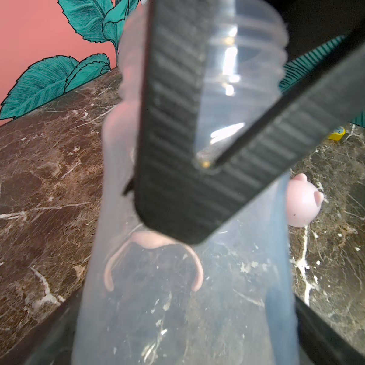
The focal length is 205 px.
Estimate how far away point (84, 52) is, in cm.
55.8
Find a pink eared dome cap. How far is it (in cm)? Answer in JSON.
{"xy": [303, 203], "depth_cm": 30.4}
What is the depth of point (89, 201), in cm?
32.8
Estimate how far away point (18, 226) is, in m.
0.295
